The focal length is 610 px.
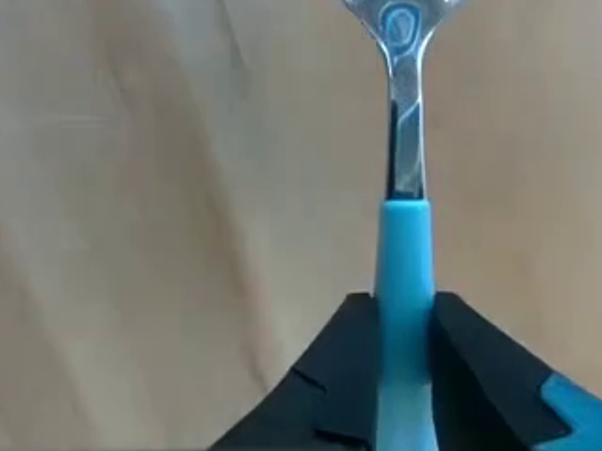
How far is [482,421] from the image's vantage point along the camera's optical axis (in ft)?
0.244

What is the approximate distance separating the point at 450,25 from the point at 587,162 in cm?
4.3

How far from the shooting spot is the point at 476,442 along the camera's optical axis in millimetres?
77

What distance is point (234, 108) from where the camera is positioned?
0.125 m

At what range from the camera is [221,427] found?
0.456 feet

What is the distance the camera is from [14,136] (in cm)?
12.5

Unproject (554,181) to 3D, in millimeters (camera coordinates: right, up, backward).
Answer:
(56, 10, -131)

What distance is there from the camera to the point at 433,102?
0.415ft

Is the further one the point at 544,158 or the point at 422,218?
the point at 544,158

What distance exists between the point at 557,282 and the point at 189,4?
9.9 cm

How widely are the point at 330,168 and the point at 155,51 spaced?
1.62 inches

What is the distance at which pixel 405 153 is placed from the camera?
0.325 ft

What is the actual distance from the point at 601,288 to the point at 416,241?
0.066m

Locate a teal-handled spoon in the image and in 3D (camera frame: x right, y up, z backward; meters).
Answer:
(399, 113), at (0.016, 0.018, -0.099)

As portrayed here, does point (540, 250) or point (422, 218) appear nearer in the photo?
point (422, 218)

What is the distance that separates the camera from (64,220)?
129mm

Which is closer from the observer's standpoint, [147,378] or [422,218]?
[422,218]

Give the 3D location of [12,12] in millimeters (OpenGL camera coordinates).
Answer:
(-54, 40, -120)
